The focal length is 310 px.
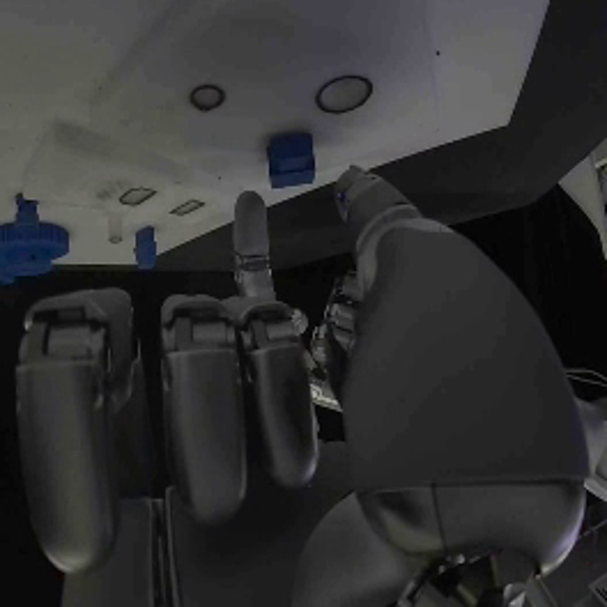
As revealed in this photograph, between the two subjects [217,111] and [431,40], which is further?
[217,111]

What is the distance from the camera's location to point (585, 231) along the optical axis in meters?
1.099

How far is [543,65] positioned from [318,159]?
131mm

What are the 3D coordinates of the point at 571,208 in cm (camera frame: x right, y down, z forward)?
(129.3, -34.0, 111.3)

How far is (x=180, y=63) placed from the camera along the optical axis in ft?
0.262

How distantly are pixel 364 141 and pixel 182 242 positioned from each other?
0.226 meters

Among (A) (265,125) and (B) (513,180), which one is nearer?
(A) (265,125)

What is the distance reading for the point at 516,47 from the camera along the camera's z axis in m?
0.093

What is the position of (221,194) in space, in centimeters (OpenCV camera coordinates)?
(-5.4, -5.7, 19.5)

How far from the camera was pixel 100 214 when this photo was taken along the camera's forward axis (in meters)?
0.186

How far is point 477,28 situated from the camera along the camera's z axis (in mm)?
84

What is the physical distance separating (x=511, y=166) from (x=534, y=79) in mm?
180

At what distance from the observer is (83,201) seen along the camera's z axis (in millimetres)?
145

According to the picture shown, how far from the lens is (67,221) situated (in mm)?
180

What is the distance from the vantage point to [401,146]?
17.5 cm

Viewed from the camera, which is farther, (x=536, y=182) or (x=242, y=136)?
(x=536, y=182)

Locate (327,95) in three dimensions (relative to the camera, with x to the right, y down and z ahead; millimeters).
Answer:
(9, -66, 110)

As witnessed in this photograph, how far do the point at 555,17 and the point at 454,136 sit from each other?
0.344 feet

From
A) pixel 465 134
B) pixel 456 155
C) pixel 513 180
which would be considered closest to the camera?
pixel 465 134

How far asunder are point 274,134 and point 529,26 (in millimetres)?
118

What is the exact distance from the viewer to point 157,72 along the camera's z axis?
81 millimetres

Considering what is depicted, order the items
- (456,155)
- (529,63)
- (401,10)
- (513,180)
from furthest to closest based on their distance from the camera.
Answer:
1. (513,180)
2. (456,155)
3. (529,63)
4. (401,10)

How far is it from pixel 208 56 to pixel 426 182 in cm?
25.4
